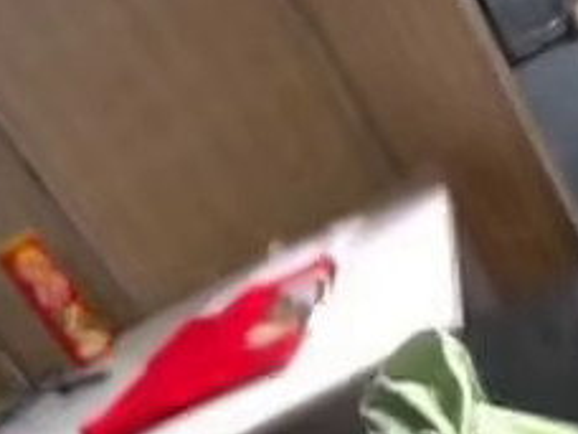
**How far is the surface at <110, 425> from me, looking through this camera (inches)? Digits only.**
33

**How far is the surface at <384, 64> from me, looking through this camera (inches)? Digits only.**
48

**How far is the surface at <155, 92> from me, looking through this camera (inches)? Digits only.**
55

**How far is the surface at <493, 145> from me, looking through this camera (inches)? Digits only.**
41

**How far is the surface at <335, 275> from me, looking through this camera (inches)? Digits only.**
36

